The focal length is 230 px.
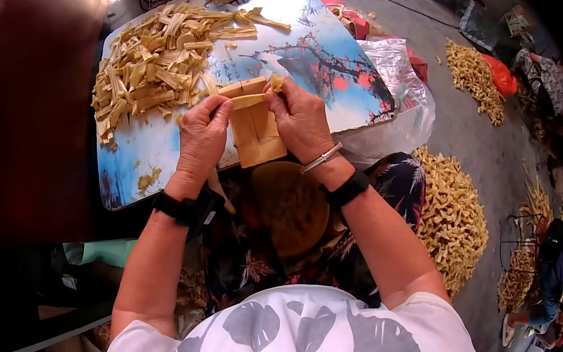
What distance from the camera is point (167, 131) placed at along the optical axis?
0.37m

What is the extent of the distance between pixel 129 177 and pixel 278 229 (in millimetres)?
405

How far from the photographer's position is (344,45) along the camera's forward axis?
1.359 feet

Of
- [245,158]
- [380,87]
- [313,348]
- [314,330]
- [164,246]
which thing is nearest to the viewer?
[313,348]

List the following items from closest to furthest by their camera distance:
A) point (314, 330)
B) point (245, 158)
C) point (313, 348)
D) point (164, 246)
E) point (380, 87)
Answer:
point (313, 348)
point (314, 330)
point (164, 246)
point (245, 158)
point (380, 87)

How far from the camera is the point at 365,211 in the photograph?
268 millimetres

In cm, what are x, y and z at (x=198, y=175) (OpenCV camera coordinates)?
(-10.2, -0.3, 26.9)

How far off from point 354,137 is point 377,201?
0.22 meters

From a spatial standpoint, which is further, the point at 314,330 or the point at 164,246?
the point at 164,246

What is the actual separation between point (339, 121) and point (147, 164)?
34.1 cm

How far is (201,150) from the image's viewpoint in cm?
26.7

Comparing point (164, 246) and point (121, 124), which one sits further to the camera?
point (121, 124)

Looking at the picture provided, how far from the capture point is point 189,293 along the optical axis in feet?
2.33

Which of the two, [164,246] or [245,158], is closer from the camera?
[164,246]

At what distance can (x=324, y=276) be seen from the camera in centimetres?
43.6

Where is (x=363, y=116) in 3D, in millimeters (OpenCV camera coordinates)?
(146, -109, 376)

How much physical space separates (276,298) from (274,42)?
465 millimetres

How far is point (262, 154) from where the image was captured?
34.4cm

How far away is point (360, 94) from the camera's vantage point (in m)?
0.39

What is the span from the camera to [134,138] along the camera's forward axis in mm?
364

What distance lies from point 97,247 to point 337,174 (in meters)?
0.67

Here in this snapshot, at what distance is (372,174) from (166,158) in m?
0.40

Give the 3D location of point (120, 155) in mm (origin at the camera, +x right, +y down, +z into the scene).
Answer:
(-304, -51, 355)
